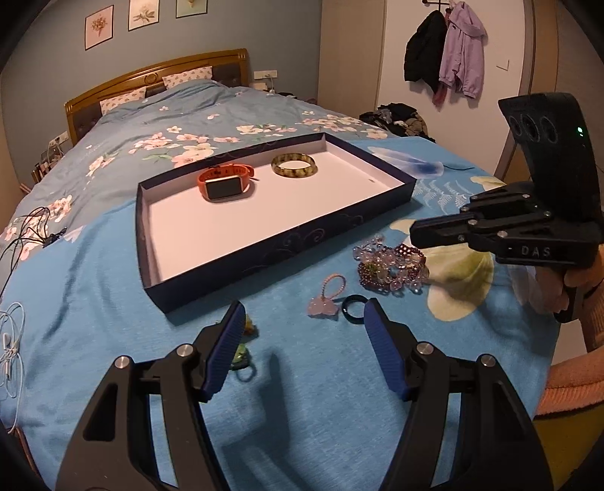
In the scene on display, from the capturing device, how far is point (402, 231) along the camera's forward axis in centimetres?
22.9

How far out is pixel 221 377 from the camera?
74 millimetres

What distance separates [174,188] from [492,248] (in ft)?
1.094

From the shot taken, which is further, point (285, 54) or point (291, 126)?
point (285, 54)

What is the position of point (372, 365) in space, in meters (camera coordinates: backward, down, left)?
(-0.132, 0.079, -0.044)

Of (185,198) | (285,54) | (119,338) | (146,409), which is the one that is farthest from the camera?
(285,54)

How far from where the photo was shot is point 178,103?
1.247 meters

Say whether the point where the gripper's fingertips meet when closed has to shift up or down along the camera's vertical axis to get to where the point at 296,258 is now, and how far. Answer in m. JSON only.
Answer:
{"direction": "up", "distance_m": 0.023}

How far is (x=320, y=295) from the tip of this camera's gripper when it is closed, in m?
0.044

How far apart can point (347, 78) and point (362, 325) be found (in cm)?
244.5

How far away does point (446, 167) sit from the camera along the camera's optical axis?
0.369m

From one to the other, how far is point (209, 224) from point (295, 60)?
2593 millimetres

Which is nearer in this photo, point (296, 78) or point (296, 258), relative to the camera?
point (296, 258)

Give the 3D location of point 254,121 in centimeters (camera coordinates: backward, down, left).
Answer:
(-86.7, -51.4, 20.8)

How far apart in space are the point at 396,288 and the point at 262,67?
2529mm

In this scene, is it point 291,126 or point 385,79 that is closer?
point 291,126

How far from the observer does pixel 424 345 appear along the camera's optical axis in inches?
2.90

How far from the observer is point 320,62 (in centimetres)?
203.3

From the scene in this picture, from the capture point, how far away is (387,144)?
0.431m

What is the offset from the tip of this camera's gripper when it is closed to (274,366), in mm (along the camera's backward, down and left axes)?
(0, 42, 19)

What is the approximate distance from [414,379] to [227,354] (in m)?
0.073

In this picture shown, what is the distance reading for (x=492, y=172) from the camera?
1112 mm

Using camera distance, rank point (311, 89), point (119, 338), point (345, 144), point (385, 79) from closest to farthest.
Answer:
1. point (119, 338)
2. point (345, 144)
3. point (385, 79)
4. point (311, 89)

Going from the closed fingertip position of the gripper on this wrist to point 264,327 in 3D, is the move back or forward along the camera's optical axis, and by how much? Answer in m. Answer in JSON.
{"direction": "forward", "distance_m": 0.020}

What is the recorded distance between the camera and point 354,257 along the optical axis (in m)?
0.200

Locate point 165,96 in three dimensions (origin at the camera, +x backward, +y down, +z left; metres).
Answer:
(-1.286, -1.136, 1.074)

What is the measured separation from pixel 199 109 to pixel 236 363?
4.689ft
